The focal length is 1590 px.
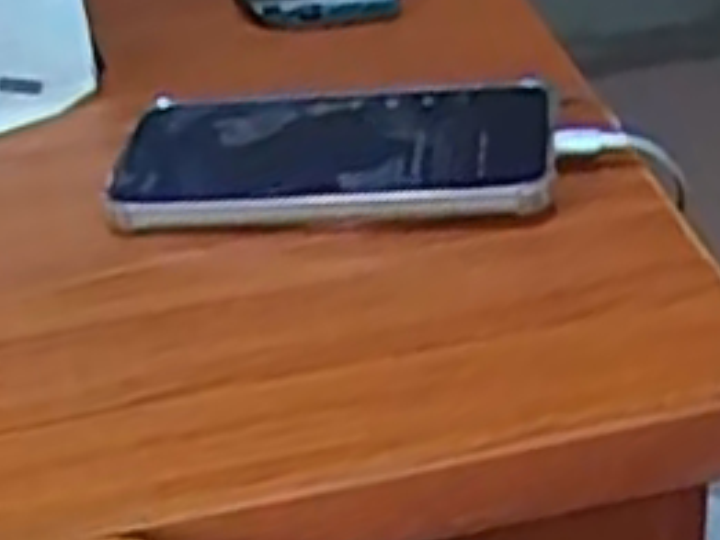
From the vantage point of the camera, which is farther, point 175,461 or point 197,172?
point 197,172

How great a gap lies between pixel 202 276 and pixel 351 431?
0.339ft

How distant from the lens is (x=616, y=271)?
0.548 m

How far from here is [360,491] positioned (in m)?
0.481

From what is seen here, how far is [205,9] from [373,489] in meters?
0.325

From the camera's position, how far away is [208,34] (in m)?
0.728

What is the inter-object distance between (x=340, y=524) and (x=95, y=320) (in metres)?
0.121

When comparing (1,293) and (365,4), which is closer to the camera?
(1,293)

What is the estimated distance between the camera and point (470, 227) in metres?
0.565

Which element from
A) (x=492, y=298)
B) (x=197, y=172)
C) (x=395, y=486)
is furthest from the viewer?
(x=197, y=172)

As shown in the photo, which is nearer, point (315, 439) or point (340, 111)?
point (315, 439)

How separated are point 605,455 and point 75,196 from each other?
0.781ft

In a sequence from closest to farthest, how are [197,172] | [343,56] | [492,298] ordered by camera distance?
[492,298], [197,172], [343,56]

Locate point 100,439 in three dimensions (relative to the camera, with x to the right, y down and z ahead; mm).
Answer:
(-81, 53, 499)

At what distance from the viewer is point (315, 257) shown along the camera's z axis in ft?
1.868

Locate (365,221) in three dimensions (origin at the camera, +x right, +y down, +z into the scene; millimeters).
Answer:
(2, -18, 576)

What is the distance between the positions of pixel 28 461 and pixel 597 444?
0.175m

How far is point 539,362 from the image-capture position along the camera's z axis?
0.513m

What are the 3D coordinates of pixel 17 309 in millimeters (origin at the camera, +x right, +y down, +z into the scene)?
(-120, 14, 557)

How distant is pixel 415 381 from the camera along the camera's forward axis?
1.676 feet

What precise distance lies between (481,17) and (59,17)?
19.2cm

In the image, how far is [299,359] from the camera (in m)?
0.526

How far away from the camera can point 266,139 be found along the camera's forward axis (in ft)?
2.019
